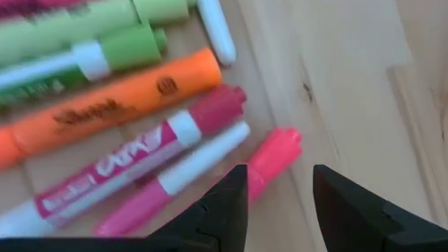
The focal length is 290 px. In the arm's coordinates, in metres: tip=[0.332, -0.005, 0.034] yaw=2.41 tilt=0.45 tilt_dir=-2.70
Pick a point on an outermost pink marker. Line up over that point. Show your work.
Outermost pink marker: pixel (274, 153)
Where the gripper would land: (260, 165)
Error right in the image ≈ 0.007 m
Error up in the image ≈ 0.006 m
Image right, in the arm's axes = (cos(yaw), sin(yaw)) = (cos(2.41), sin(2.41)) = (-0.744, 0.668)
Image up, in the arm's axes = (-sin(yaw), cos(yaw)) = (-0.668, -0.744)
Move = error right · image right + error up · image up = 0.007 · (-0.744, 0.668) + 0.006 · (-0.668, -0.744) = (-0.009, 0.000) m
Target = tip + move = (0.332, -0.005) + (-0.009, 0.000) = (0.323, -0.005) m
Distance to move = √((-0.009)² + 0.000²) = 0.009 m
Lined up to begin with (within 0.02 m)? 0.009 < 0.02, so yes
